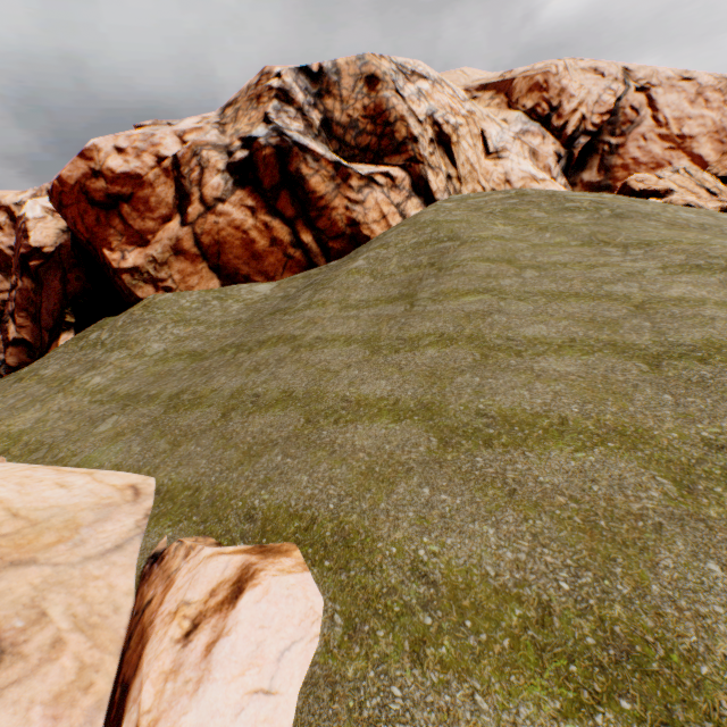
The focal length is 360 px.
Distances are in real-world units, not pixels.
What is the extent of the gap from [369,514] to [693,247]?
14.8 m

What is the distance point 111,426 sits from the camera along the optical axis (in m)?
11.7

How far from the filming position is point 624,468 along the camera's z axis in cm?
479

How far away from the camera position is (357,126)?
25250 millimetres

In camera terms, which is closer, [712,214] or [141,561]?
[141,561]

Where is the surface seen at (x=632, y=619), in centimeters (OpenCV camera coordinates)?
(247, 236, 335)

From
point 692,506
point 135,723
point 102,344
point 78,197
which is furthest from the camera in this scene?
point 78,197

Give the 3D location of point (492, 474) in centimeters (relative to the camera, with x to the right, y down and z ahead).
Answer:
(184, 158, 520)

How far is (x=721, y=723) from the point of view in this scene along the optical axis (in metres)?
2.68

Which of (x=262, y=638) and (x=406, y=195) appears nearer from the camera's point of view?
(x=262, y=638)

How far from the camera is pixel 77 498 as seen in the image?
6781mm

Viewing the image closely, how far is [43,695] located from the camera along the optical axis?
388cm

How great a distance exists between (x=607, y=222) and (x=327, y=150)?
1692 cm

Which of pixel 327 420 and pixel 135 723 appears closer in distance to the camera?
pixel 135 723

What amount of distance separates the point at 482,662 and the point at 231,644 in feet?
8.17

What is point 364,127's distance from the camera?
25219 mm

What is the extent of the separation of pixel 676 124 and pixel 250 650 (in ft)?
191

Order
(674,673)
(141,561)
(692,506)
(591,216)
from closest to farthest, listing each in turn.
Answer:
(674,673) < (692,506) < (141,561) < (591,216)

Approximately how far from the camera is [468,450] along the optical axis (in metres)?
5.76

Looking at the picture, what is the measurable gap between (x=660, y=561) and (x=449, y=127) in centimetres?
3118

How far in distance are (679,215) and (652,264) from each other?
9.76m

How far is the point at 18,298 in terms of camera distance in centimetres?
3041

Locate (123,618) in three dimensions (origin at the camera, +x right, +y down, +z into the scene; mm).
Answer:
(-3245, 3445, 4910)
